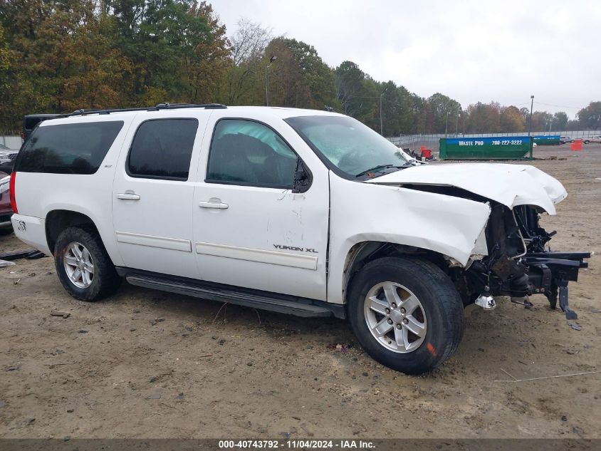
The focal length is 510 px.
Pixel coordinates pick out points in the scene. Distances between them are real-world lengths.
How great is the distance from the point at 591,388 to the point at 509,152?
1095 inches

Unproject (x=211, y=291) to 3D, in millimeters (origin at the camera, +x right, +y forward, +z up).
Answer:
(-777, 4503, -574)

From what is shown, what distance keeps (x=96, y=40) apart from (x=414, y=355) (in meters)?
29.3

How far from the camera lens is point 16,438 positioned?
306 cm

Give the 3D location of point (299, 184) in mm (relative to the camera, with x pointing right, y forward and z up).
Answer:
(-8, 3936, 316)

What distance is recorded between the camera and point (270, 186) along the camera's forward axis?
4090mm

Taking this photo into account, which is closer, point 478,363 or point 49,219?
point 478,363

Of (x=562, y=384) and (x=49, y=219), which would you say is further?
(x=49, y=219)

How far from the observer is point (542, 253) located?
12.6 ft

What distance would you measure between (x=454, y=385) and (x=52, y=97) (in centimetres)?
2831

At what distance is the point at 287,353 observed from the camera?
4101 mm

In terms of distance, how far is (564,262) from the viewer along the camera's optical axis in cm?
364

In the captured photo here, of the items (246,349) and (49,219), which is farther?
(49,219)

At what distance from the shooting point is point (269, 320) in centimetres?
481

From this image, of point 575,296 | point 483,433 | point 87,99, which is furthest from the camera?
point 87,99

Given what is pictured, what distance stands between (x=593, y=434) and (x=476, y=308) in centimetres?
133

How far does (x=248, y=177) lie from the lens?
4.23 m

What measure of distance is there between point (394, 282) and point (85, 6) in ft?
99.5

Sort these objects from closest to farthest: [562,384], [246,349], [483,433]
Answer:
[483,433], [562,384], [246,349]

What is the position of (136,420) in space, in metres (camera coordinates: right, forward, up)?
(-1.03, 3.22, -1.22)

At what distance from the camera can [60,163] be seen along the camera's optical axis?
5.38m

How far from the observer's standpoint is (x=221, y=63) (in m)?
39.9

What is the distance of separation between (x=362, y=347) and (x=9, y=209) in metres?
7.17
